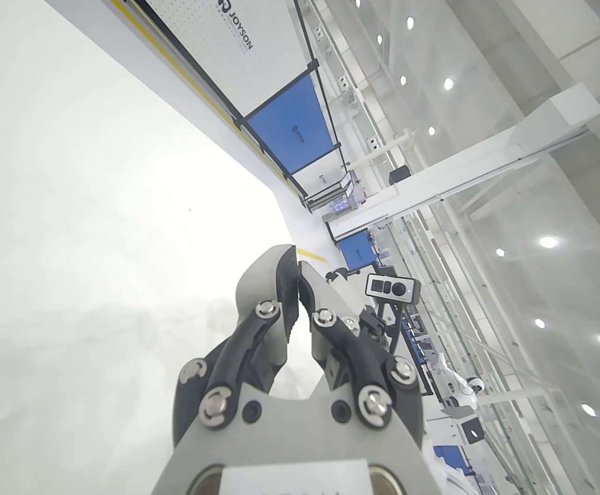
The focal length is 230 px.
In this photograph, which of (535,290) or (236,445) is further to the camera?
(535,290)

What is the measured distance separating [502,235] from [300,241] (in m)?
3.249

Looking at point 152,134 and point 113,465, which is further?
point 152,134

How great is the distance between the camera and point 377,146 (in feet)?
13.637

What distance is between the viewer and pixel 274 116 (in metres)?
2.172

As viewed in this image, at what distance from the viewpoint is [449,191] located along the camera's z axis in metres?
2.735

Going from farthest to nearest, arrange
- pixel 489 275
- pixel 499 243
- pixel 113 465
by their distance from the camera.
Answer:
pixel 489 275 → pixel 499 243 → pixel 113 465

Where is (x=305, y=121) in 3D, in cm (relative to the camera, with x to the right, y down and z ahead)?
(9.6, -154.4, 233.3)

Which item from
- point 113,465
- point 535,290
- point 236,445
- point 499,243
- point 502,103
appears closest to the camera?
point 236,445

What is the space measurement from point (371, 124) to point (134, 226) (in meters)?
5.147

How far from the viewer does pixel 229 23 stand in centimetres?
139.8

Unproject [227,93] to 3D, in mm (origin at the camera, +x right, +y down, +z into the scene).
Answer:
(-603, -1456, 1829)

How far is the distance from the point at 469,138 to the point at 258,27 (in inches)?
128.62

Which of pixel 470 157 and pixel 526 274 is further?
pixel 526 274

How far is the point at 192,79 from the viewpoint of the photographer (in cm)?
166.4

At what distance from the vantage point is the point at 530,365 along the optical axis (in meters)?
3.355

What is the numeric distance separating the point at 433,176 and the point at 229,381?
11.428 feet

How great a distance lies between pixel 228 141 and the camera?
188.0 cm

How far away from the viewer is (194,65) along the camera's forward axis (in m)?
1.593

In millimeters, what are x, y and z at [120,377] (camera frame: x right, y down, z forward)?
(-142, 93, 168)

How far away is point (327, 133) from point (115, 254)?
2.911 metres

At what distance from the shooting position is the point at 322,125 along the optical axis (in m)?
2.446

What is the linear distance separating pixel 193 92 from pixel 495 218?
432.7 centimetres
